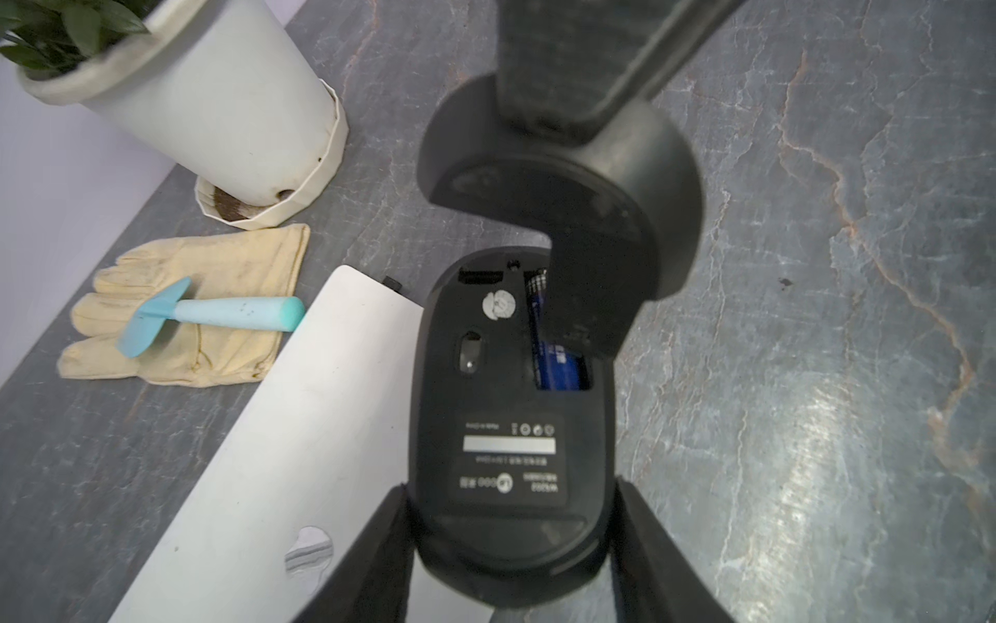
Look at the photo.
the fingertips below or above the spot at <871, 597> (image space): above
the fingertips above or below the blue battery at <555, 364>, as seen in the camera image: below
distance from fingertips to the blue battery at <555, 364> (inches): 1.5
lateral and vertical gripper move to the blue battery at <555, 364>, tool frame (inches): right: 0.5 and up: 1.3
